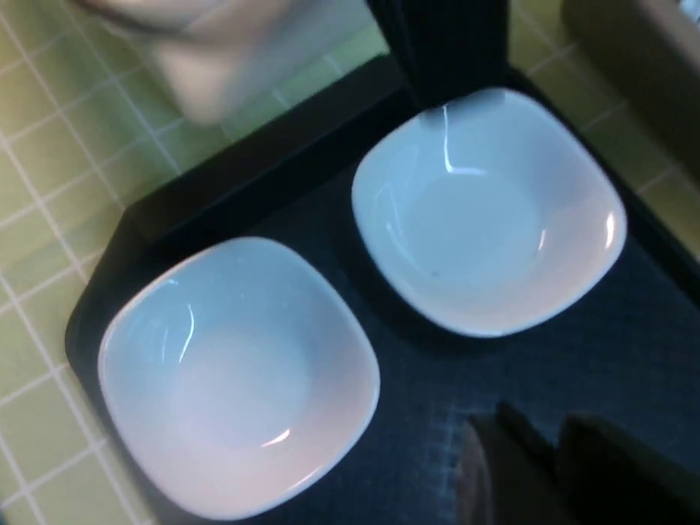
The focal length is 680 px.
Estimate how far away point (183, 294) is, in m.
0.355
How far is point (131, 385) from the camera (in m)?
0.346
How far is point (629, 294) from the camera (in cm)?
36.0
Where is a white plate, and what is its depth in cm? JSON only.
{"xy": [242, 380], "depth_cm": 35.4}
